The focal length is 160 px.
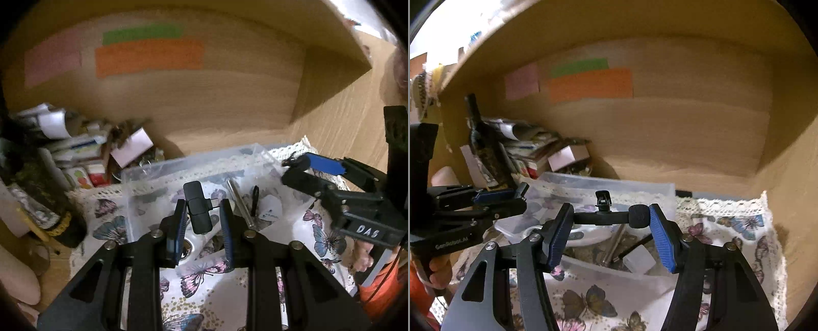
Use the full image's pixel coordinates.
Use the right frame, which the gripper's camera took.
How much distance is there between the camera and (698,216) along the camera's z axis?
261 mm

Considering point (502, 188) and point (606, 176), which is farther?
point (606, 176)

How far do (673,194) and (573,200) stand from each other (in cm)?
21.2

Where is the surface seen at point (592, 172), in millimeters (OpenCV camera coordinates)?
(-49, 9, 419)

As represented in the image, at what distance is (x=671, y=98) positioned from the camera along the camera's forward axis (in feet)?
0.881

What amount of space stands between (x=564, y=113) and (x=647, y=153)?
0.727ft

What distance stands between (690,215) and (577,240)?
0.701 ft

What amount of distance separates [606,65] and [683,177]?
11.92 inches

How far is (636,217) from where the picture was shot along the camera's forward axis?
113 mm

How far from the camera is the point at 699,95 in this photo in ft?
0.801

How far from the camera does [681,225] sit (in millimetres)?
253

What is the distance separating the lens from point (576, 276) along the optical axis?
0.627 feet

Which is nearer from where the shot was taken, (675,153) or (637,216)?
(637,216)

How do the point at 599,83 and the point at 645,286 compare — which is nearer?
the point at 645,286

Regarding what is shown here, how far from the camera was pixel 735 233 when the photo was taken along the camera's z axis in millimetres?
207

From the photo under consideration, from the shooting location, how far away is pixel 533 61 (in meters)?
0.298

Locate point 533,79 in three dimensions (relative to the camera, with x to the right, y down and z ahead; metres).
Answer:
(-0.200, -0.236, 0.327)
